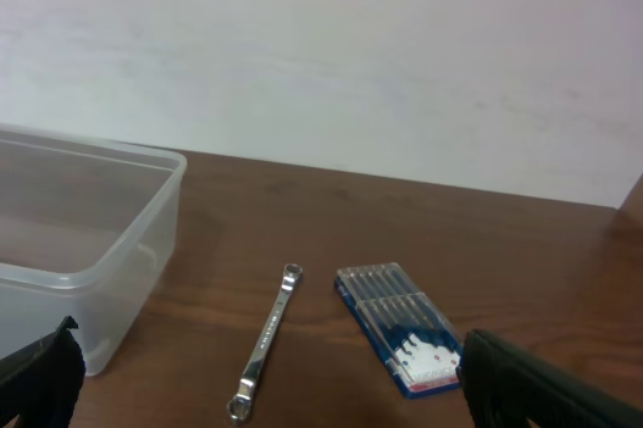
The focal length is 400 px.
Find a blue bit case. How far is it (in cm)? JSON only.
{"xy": [397, 326], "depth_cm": 33.5}
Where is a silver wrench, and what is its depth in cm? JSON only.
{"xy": [265, 342], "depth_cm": 31.3}
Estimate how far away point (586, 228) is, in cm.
55.8
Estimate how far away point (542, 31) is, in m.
0.507
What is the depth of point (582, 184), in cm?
61.4
